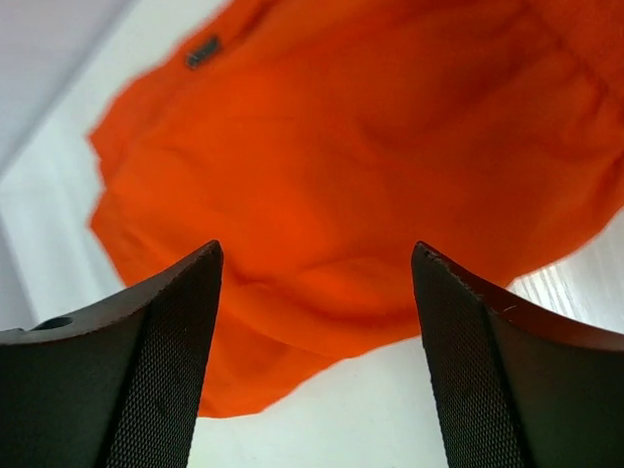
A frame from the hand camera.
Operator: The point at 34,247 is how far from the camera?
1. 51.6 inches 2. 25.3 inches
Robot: 2
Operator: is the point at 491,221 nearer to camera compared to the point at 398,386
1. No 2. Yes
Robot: 2
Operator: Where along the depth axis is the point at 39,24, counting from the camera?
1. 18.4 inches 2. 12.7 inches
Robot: 2
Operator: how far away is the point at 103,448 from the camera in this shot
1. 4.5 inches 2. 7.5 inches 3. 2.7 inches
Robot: 3
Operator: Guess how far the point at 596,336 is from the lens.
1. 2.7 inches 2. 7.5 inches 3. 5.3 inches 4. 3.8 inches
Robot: 1
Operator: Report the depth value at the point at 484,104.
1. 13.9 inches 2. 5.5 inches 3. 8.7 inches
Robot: 3
